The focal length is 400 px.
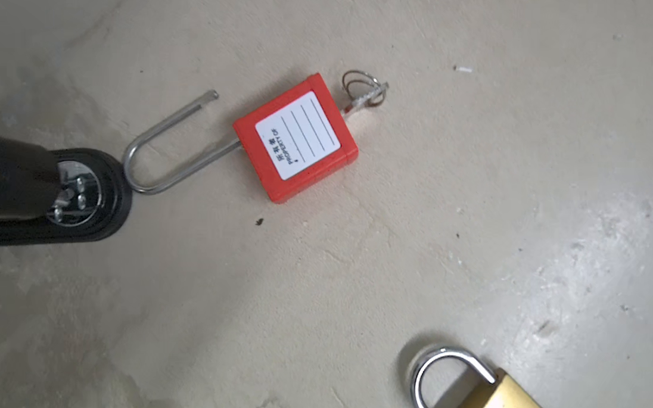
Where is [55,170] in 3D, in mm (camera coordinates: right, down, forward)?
(-104, -11, 162)

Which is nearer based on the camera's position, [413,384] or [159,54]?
[413,384]

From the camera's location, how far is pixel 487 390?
0.179 m

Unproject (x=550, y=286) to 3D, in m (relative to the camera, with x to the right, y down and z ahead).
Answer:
(0.113, 0.039, 0.193)

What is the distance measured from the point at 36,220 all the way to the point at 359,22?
0.583 ft

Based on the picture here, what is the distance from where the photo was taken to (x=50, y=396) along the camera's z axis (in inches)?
7.72

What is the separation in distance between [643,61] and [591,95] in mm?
32

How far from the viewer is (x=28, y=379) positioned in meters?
0.197

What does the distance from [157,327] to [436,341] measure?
0.452 feet

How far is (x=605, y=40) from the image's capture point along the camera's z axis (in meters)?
0.204

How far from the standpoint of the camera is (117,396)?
0.640ft

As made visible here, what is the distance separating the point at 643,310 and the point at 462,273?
9.5cm

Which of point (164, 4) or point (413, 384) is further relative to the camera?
point (164, 4)

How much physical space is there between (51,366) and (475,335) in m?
0.209

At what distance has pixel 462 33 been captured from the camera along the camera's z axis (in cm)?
20.6

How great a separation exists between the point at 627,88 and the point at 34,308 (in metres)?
0.313

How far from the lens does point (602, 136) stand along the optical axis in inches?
7.85

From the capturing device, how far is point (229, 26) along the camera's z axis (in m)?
0.210

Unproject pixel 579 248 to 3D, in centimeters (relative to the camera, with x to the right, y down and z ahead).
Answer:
(12.8, 2.2, 19.4)

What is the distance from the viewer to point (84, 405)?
0.195m
